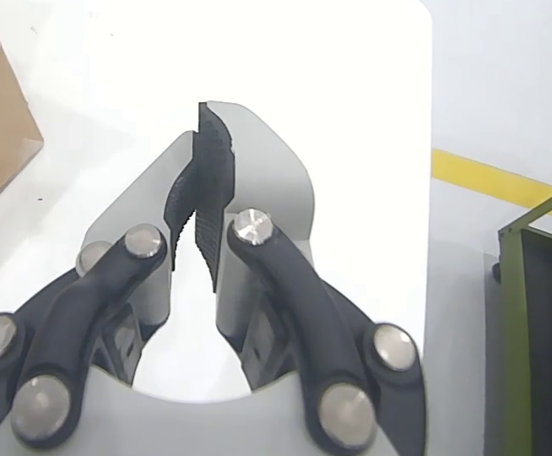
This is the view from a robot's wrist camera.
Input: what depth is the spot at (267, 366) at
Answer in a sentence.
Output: It's roughly 88 millimetres from the lens.
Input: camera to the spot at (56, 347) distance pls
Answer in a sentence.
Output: The spot at (56, 347) sits about 65 millimetres away.
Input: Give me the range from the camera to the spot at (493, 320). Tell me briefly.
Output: Depth: 1049 millimetres.
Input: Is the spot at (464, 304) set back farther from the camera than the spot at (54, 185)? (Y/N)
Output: Y
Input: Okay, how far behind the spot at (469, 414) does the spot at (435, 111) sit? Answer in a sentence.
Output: The spot at (435, 111) is 336 millimetres farther back.
